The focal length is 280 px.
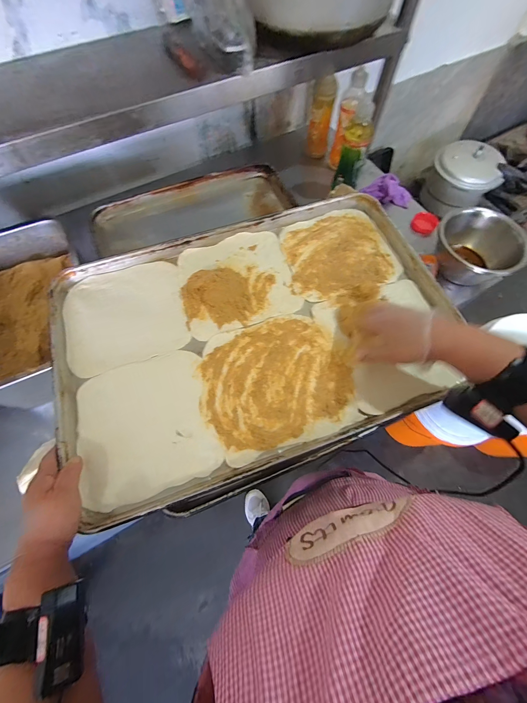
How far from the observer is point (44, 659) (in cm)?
23.1

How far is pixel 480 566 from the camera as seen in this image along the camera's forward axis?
19.3cm

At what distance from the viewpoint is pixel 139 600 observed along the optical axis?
1.109 meters

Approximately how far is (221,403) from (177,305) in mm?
186

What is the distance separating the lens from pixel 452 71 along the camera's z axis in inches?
43.53

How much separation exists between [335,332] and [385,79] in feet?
2.415

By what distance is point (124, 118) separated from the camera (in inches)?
19.96

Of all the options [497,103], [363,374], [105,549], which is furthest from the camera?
[497,103]

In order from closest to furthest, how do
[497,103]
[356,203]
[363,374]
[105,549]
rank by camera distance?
[363,374] → [356,203] → [105,549] → [497,103]

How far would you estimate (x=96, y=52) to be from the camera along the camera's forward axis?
57.4 cm

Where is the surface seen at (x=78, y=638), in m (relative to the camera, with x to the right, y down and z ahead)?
(-0.162, 0.252, 0.245)

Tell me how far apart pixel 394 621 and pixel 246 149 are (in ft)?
3.822

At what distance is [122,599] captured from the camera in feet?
3.533

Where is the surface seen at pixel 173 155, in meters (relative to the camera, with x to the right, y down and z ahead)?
(-0.272, -0.594, 0.845)

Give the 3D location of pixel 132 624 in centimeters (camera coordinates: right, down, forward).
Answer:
(-50.5, 105.1, 107.1)

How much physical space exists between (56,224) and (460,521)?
0.821m

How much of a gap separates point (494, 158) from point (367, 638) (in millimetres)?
1667

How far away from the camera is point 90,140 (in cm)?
50.6

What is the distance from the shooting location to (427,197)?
134.8cm

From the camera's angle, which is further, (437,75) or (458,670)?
(437,75)

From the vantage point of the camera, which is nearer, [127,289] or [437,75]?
[127,289]

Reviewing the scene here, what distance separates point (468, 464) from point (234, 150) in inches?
62.61
